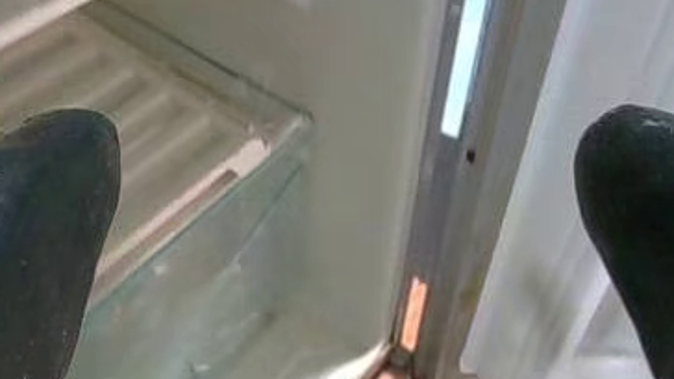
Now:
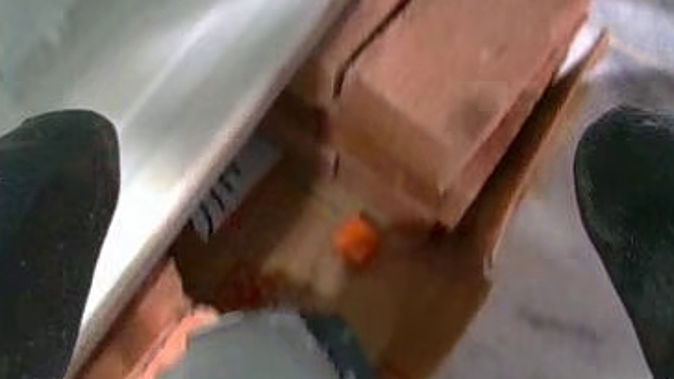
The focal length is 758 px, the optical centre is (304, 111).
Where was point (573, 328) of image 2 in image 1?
out of view
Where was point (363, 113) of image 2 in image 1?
out of view
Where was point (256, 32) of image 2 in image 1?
out of view
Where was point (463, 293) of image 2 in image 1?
out of view
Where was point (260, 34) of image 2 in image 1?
out of view
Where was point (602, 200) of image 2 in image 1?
on the gripper
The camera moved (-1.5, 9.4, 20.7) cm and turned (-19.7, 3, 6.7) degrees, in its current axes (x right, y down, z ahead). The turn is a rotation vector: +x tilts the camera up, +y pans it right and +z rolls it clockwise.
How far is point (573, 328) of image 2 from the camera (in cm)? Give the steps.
Same point in image 1: out of view, so can't triangulate
Depth by eye ≈ 58.3 cm
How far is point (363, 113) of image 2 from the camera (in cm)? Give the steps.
Same point in image 1: out of view, so can't triangulate
Depth by eye ≈ 49.6 cm
